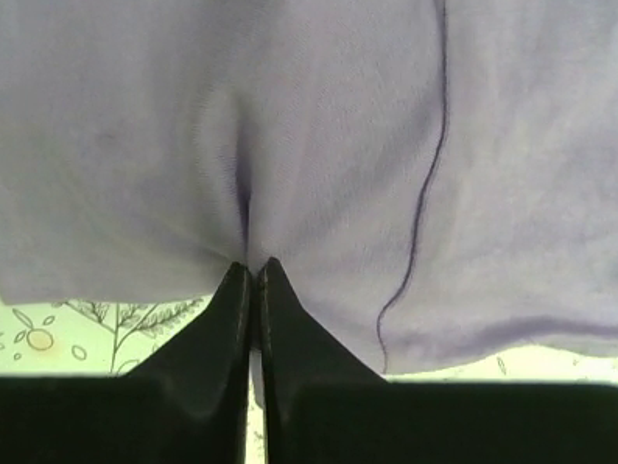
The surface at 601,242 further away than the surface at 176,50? yes
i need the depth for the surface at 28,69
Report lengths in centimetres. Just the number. 15.4
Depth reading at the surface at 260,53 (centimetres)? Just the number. 15.2
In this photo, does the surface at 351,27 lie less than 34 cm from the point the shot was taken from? yes
